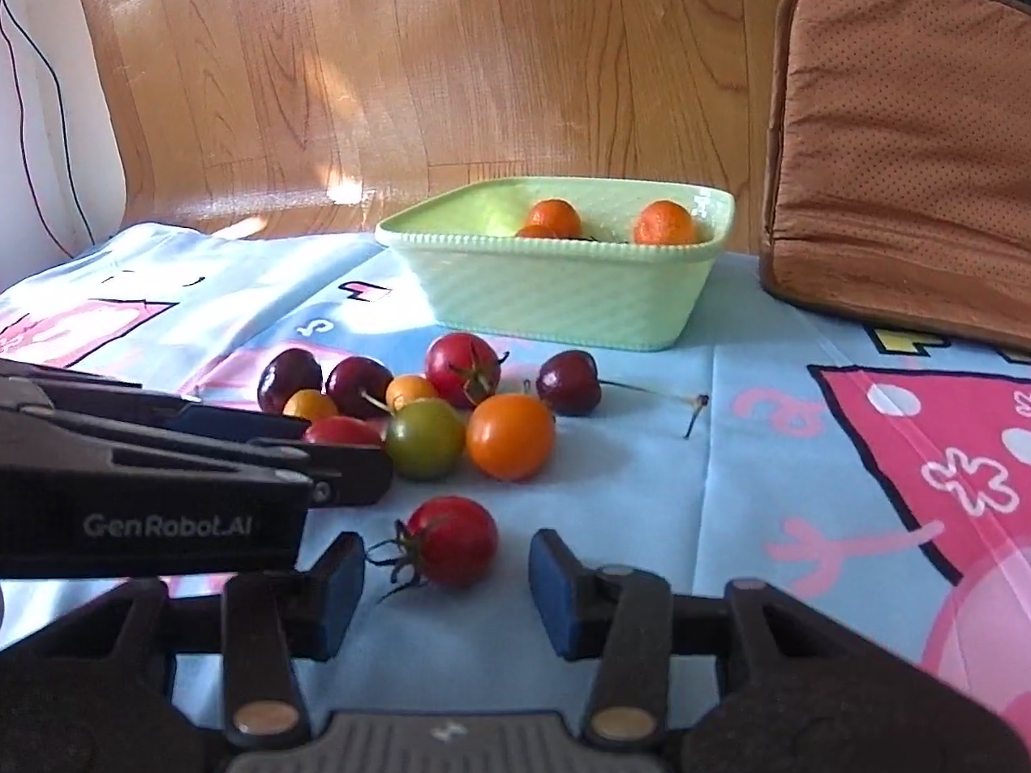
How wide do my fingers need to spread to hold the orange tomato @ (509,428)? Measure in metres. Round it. 0.03m
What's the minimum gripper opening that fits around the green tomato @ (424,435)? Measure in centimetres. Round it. 3cm
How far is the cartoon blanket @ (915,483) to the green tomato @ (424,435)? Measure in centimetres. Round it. 18cm
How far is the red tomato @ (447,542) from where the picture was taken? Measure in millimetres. 145mm
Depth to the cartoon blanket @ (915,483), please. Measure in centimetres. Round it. 16cm
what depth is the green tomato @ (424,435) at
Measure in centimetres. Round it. 20cm
